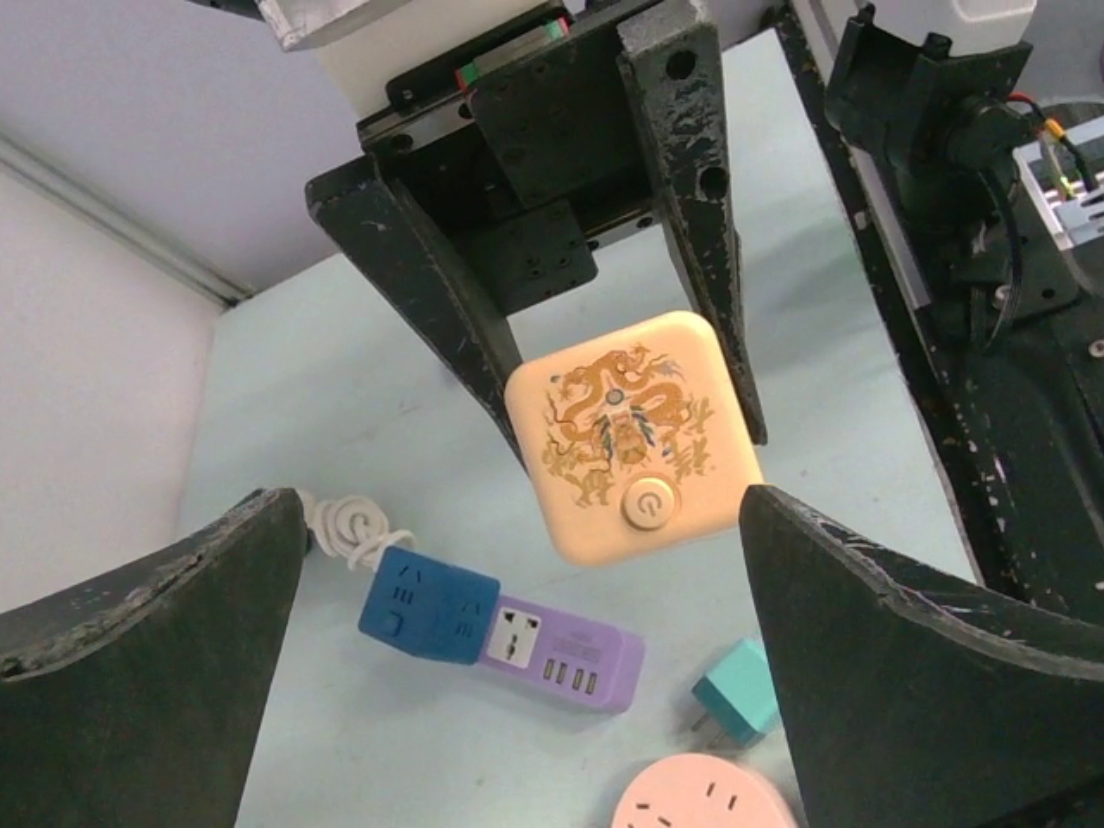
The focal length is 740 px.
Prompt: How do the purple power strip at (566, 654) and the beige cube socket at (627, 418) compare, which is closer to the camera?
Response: The beige cube socket.

